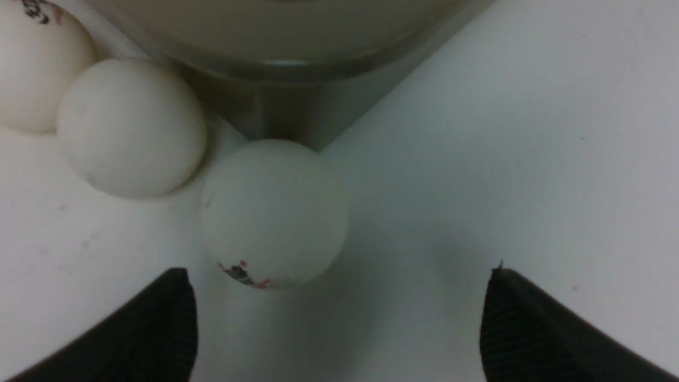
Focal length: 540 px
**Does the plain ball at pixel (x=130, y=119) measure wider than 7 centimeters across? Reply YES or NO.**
NO

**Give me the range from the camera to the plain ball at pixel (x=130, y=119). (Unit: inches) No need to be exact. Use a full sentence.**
The plain ball at pixel (x=130, y=119) has a depth from the camera of 6 inches.

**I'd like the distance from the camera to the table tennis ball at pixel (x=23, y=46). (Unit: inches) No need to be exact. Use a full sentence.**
From the lens, the table tennis ball at pixel (x=23, y=46) is about 6 inches away.

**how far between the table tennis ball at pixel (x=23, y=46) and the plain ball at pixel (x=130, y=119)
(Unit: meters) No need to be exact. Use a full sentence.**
In the real scene, the table tennis ball at pixel (x=23, y=46) and the plain ball at pixel (x=130, y=119) are separated by 0.04 meters, point to point.

